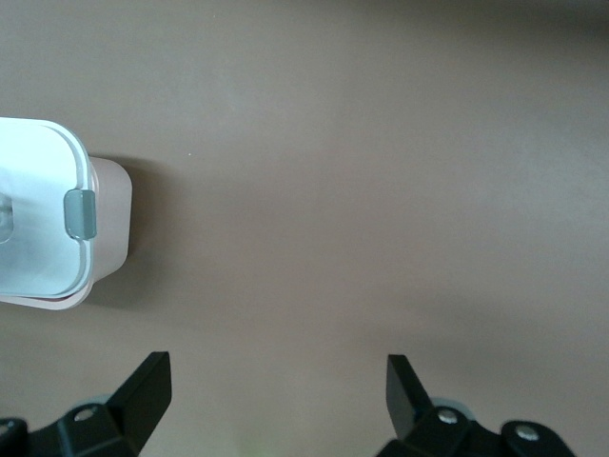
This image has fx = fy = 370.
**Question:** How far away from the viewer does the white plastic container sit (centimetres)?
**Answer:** The camera is separated from the white plastic container by 47.8 cm.

